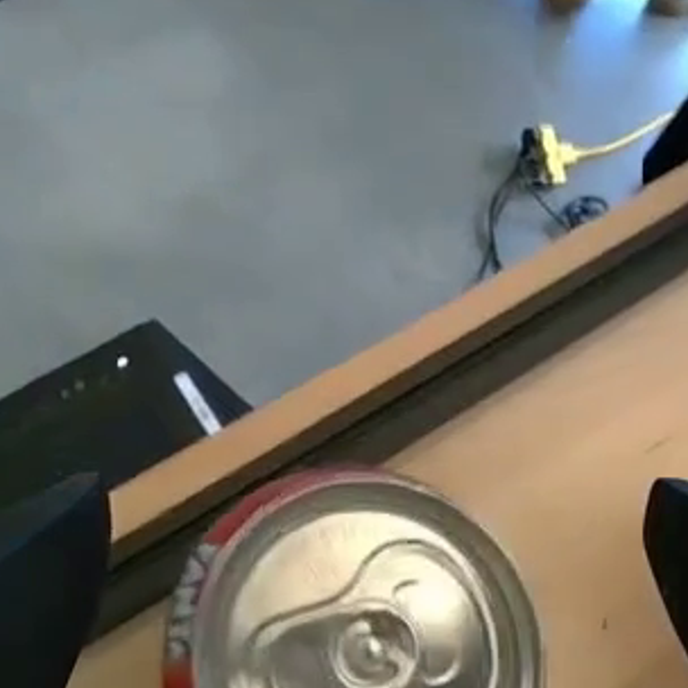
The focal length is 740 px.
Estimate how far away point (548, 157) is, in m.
1.268
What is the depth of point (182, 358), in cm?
65.2
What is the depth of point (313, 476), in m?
0.128
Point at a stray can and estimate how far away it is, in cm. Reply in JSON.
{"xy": [354, 639], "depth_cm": 11.6}
